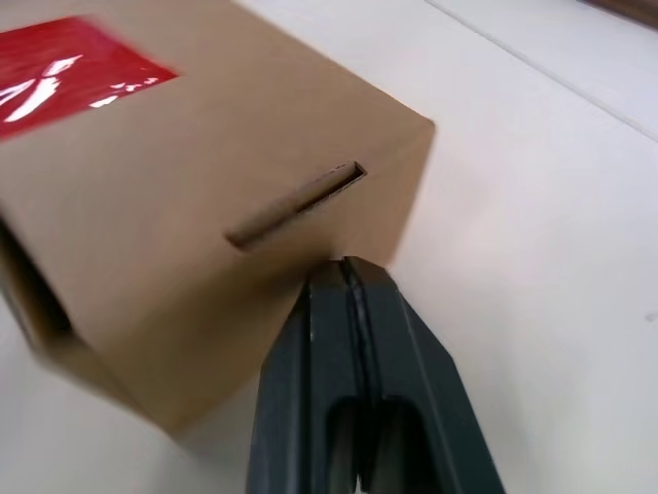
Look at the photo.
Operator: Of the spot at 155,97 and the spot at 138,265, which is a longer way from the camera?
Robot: the spot at 155,97
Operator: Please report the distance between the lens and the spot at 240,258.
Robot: about 7.1 cm
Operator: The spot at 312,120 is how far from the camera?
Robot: about 9.4 cm
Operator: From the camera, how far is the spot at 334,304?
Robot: about 6.9 cm
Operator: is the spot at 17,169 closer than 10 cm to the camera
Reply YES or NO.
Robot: YES
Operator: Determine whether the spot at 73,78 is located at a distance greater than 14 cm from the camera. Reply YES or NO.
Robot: NO
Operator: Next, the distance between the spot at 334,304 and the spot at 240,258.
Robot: about 1.8 cm
